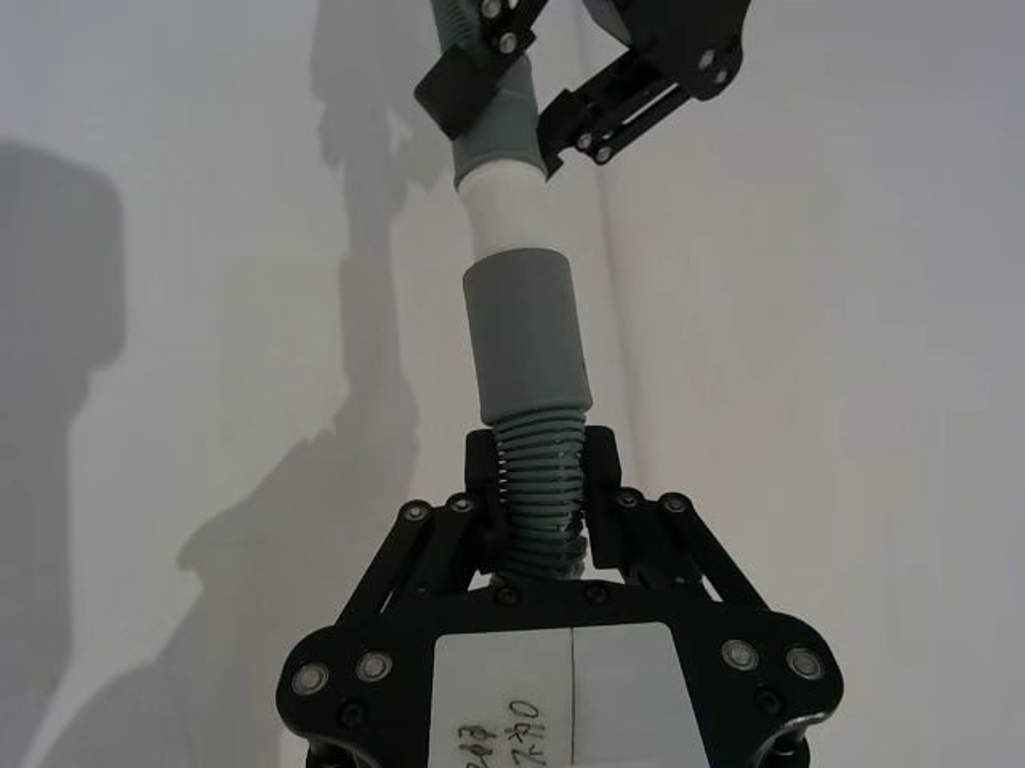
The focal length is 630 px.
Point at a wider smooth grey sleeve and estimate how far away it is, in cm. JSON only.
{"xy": [521, 304], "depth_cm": 16.5}
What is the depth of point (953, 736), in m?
0.378
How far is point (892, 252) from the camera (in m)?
0.410
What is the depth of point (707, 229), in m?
0.431
